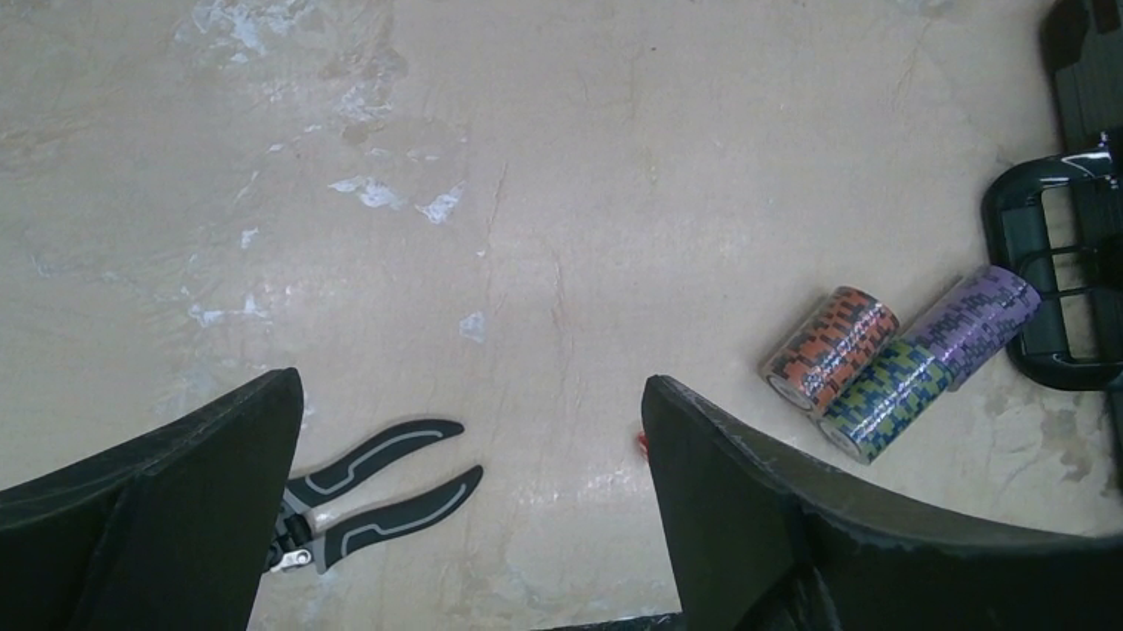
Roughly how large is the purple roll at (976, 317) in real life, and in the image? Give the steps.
Physical span ≈ 6.6 cm
Edges: (935, 356), (1020, 278)
Apparent span = √((1020 - 935)² + (356 - 278)²) = 115 px
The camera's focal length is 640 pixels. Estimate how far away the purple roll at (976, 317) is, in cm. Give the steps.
Distance from the camera = focal length · physical span / apparent span = 640 · 6.6 / 115 = 36.7 cm
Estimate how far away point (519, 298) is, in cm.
36.7
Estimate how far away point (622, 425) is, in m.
0.373
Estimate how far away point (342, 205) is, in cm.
35.7
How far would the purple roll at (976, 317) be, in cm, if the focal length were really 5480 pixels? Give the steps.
Distance from the camera = focal length · physical span / apparent span = 5480 · 6.6 / 115 = 314.5 cm
